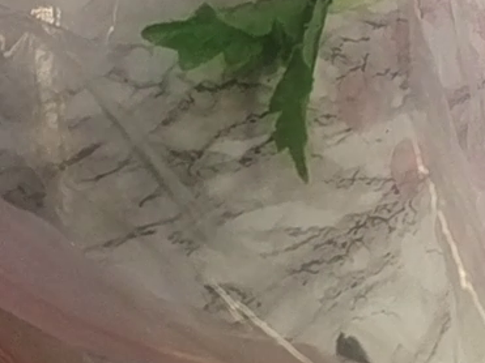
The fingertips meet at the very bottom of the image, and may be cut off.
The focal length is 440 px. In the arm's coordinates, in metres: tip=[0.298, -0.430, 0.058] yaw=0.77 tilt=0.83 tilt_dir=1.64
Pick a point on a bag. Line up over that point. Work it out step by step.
Bag: pixel (327, 242)
Where the gripper would land: (211, 316)
Error right in the picture ≈ 0.047 m
Error up in the picture ≈ 0.023 m
Picture right, in the arm's axes = (cos(yaw), sin(yaw)) = (cos(0.77), sin(0.77)) = (0.718, 0.696)
Picture up, in the arm's axes = (-sin(yaw), cos(yaw)) = (-0.696, 0.718)
Move = error right × picture right + error up × picture up = 0.047 × (0.718, 0.696) + 0.023 × (-0.696, 0.718) = (0.018, 0.049) m
New position = tip + move = (0.298, -0.430) + (0.018, 0.049) = (0.316, -0.381) m
Length of the move = √(0.018² + 0.049²) = 0.052 m
Lined up to begin with (within 0.02 m)? 0.052 ≥ 0.02, so no
